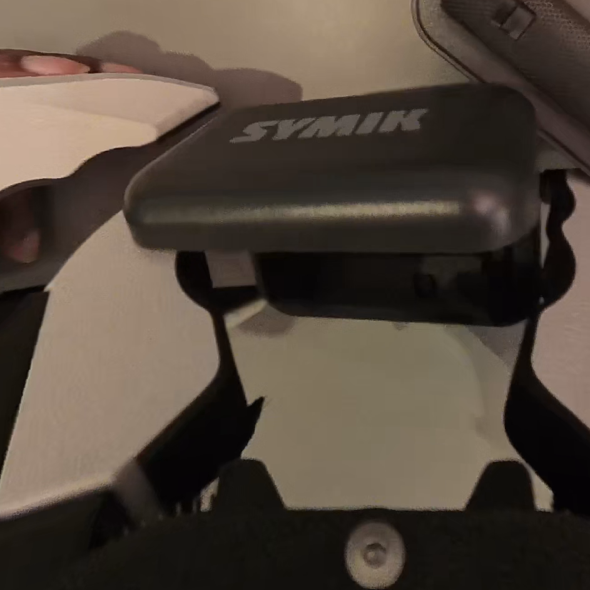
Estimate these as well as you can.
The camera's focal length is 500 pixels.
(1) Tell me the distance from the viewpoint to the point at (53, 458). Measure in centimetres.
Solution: 7
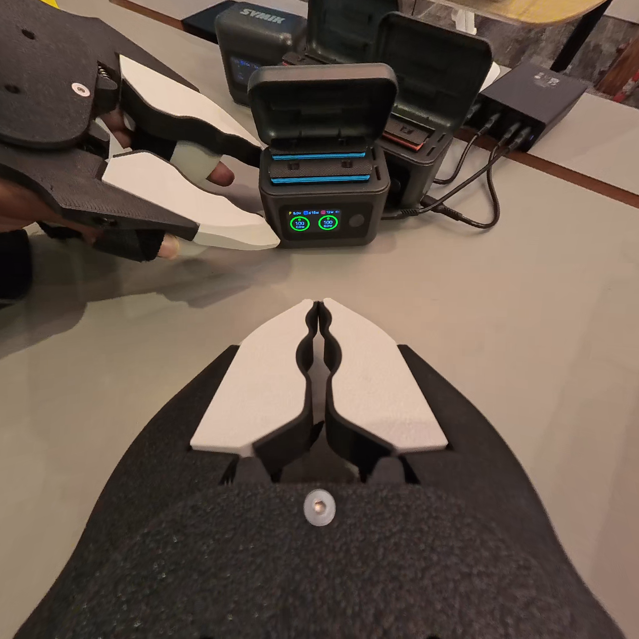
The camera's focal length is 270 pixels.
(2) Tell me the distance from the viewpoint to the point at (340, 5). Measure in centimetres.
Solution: 20
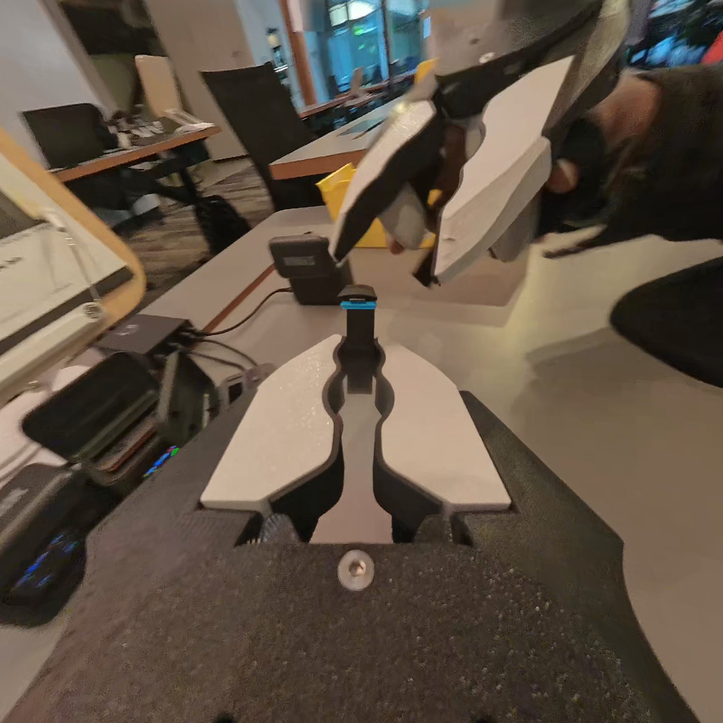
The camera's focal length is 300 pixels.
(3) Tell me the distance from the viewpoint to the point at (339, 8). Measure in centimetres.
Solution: 489
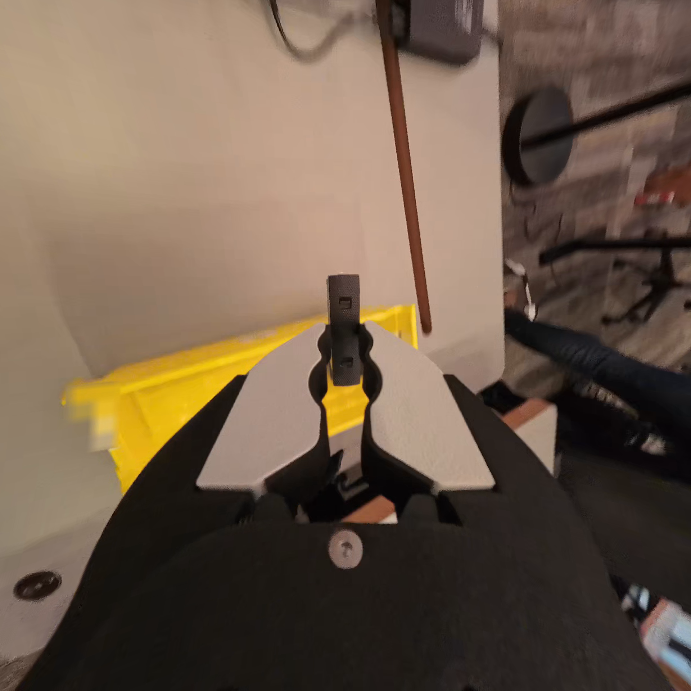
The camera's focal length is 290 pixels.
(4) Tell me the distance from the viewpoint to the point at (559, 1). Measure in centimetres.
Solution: 118
